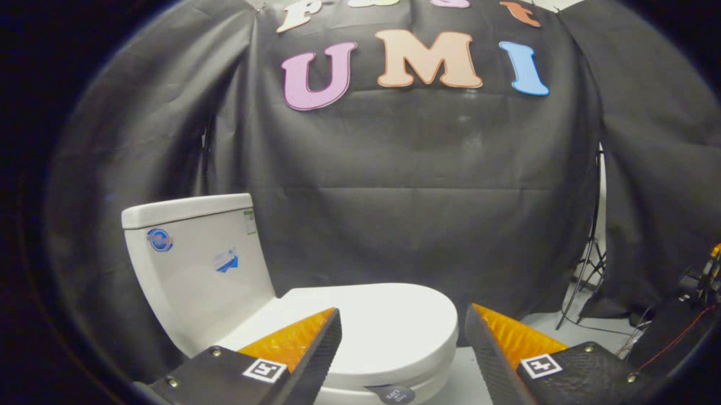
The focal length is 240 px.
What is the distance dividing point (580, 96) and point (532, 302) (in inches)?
39.02

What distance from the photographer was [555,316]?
2.144 feet

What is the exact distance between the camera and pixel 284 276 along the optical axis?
85.1 centimetres

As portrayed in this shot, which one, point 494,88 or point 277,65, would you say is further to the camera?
point 277,65

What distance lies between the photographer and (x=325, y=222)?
0.793m

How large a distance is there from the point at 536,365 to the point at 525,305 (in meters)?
0.913

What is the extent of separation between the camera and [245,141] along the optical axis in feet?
2.767

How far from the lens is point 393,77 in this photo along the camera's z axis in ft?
2.269

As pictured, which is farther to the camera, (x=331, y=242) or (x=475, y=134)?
(x=331, y=242)

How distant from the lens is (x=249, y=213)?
590mm

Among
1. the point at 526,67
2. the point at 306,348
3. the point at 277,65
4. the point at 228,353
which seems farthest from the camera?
the point at 277,65

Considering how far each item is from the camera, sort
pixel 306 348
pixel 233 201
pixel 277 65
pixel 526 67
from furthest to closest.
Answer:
pixel 277 65 > pixel 526 67 > pixel 233 201 > pixel 306 348

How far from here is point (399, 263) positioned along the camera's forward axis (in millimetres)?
725

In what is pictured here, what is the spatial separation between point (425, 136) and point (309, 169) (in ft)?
1.308

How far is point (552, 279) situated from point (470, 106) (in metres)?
0.809

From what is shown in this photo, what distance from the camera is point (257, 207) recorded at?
860mm

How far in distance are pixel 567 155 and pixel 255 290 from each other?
3.496 feet

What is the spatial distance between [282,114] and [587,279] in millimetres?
1598

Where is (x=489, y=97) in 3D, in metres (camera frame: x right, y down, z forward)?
(0.402, -0.417, 0.638)

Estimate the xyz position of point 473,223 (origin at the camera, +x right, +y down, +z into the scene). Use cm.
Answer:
(34.0, 7.1, 65.8)

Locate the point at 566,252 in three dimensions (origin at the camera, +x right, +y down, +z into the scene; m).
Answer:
(0.768, 0.206, 0.629)

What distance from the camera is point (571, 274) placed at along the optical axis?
2.137 ft

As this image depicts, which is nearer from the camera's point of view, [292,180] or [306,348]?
[306,348]
